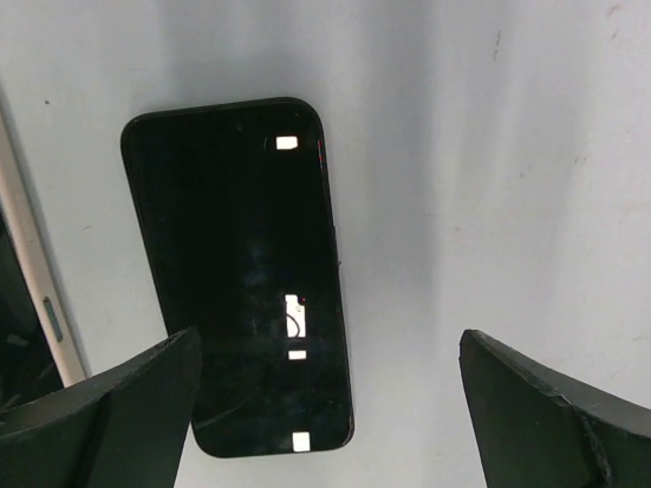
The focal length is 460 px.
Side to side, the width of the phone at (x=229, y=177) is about 0.071m.
